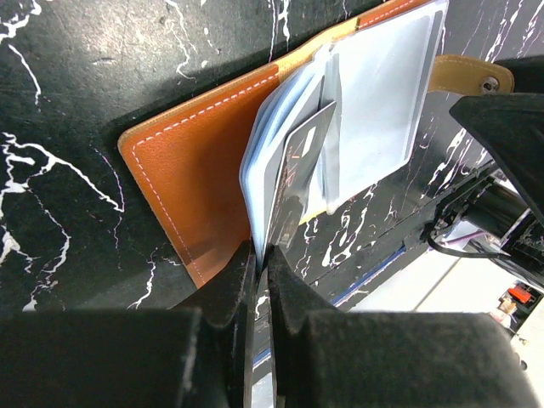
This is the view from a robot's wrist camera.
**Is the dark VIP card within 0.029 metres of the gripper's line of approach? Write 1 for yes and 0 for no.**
0

